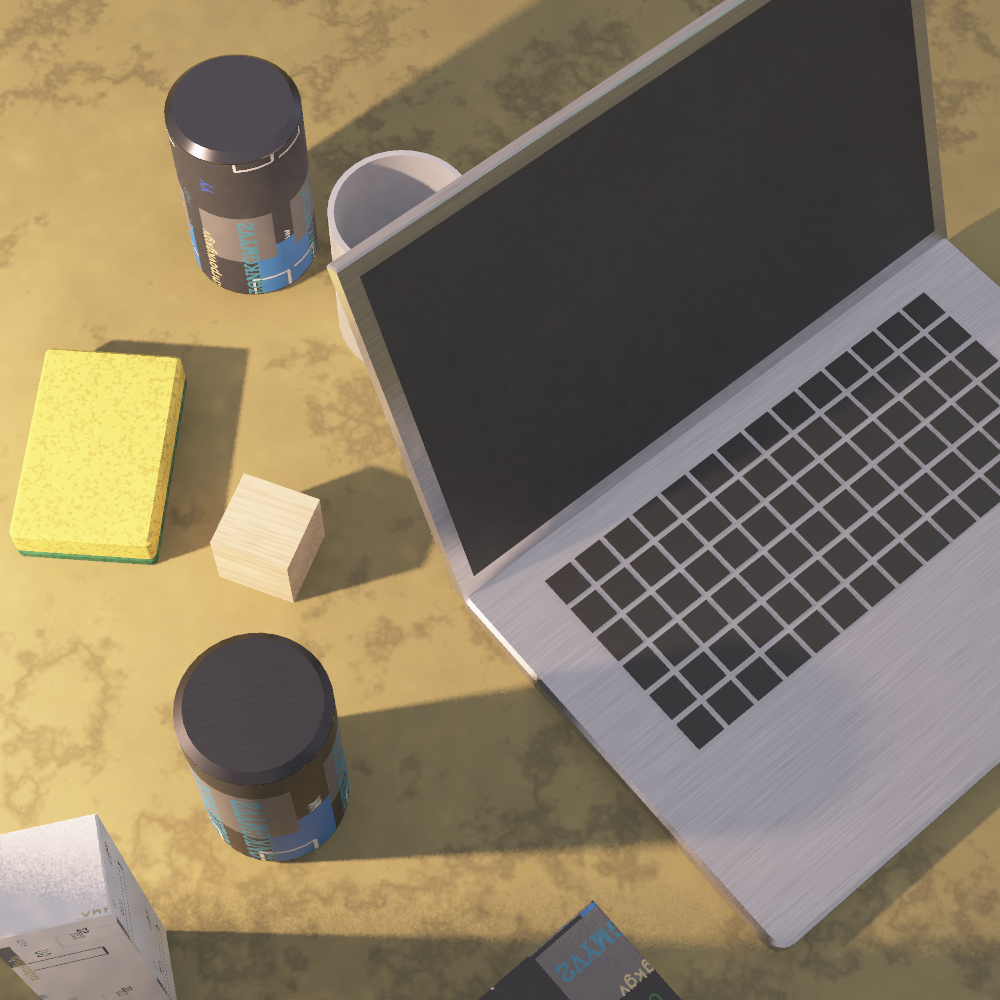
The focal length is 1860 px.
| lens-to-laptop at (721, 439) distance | 94.3 cm. |
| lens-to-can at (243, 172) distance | 89.0 cm. |
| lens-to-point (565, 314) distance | 85.2 cm. |
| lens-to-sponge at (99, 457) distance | 91.7 cm. |
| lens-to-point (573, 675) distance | 88.5 cm. |
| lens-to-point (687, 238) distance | 87.8 cm. |
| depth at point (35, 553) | 91.5 cm. |
